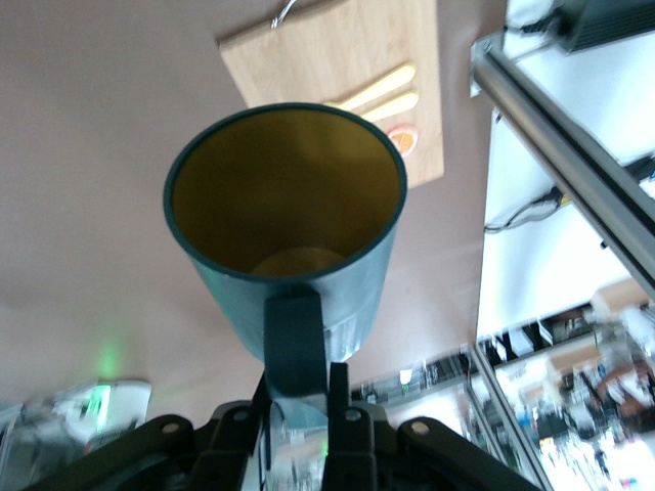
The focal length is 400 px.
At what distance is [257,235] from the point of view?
200mm

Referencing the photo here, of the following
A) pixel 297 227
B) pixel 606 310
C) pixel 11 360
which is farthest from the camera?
pixel 606 310

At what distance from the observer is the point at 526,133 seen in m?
0.454

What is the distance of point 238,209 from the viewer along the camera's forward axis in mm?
179

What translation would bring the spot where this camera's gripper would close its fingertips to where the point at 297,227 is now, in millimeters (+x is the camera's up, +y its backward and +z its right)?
(74, -46, -7)

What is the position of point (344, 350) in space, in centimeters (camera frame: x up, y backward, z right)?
(-4.2, -16.6, 0.6)

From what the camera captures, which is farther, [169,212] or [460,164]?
[460,164]

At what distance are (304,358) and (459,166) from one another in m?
0.634

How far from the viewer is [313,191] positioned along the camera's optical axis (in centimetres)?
19.1

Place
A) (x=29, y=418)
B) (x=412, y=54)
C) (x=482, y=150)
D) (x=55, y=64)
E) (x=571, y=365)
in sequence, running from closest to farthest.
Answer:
(x=55, y=64), (x=412, y=54), (x=482, y=150), (x=29, y=418), (x=571, y=365)

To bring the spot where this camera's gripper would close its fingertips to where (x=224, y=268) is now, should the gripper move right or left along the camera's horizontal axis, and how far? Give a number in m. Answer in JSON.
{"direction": "left", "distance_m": 0.021}

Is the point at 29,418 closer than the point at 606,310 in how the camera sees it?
Yes

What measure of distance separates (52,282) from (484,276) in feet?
3.163

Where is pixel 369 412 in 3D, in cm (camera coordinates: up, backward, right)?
(-5.1, -12.4, 1.2)

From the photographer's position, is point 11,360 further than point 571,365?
No

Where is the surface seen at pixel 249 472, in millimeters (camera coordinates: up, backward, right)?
(-51, -91, -19)

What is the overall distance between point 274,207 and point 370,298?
0.072 metres

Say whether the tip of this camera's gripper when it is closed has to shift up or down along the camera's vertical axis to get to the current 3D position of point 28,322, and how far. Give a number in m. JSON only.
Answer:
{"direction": "down", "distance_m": 0.070}

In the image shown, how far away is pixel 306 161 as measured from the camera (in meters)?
0.177

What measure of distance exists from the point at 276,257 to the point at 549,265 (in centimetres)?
111.2

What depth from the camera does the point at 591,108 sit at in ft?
2.144

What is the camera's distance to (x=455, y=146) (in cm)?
64.1

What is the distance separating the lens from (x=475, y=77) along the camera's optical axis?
0.529 m

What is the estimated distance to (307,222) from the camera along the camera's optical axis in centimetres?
20.8

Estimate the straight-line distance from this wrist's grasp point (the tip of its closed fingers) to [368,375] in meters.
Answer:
1.392

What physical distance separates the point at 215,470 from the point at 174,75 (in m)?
0.451

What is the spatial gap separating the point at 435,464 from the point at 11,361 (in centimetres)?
98.0
